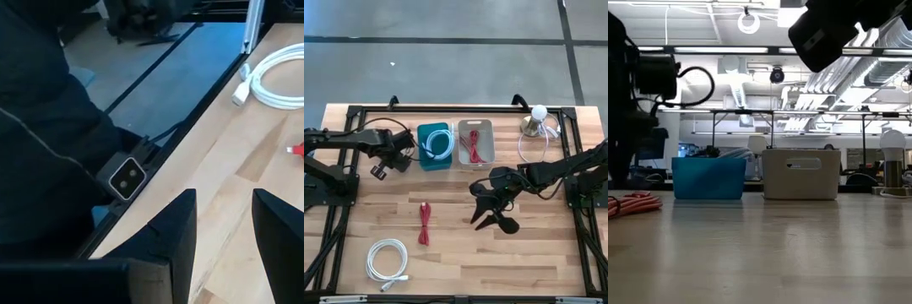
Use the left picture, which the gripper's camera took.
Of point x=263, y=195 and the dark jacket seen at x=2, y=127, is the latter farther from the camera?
yes

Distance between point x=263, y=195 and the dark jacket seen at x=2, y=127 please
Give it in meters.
Looks like 0.408m.

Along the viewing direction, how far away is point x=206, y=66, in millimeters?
I'd estimate 1979mm.

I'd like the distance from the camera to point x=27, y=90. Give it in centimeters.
Roughly 42.9cm.

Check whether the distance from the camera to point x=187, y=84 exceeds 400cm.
no

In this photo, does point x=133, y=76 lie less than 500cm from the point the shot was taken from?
yes

